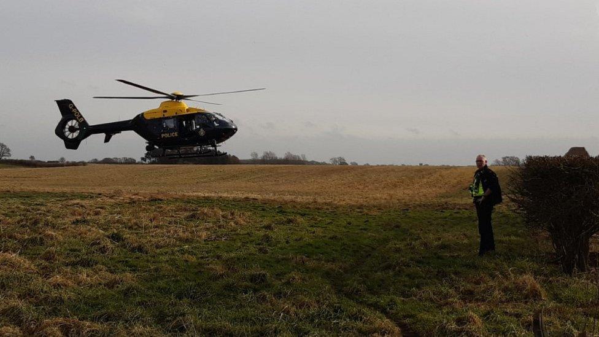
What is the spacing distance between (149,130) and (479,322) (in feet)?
56.3

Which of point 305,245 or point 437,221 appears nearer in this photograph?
point 305,245

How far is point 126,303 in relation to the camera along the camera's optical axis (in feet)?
26.6

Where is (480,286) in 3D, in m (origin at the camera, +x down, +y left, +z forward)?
(2.59, -3.97, 8.57)

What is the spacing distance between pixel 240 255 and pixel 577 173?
9.13 metres

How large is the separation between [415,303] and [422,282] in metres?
1.32

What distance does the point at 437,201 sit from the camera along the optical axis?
28.2m

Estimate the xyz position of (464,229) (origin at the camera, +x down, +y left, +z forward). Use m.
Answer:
(2.48, -6.67, 15.86)

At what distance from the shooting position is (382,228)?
1714 centimetres

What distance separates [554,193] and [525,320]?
4.14 meters

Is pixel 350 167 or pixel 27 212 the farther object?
pixel 350 167

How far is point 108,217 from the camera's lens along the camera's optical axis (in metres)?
16.5

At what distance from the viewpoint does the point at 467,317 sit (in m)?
6.92

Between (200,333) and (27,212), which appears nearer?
(200,333)

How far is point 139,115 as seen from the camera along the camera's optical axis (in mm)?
19703

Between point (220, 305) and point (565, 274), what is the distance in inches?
318

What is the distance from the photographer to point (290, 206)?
74.9 feet

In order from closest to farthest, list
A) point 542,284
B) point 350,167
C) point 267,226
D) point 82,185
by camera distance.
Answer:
point 542,284 < point 267,226 < point 82,185 < point 350,167

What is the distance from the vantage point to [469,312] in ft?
23.1

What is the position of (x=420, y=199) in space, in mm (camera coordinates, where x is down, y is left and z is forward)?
(2465, -9688, 31469)

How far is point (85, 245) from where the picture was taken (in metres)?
12.3

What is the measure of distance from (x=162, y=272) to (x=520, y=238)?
1132 cm

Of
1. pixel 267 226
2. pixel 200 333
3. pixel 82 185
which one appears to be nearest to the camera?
pixel 200 333
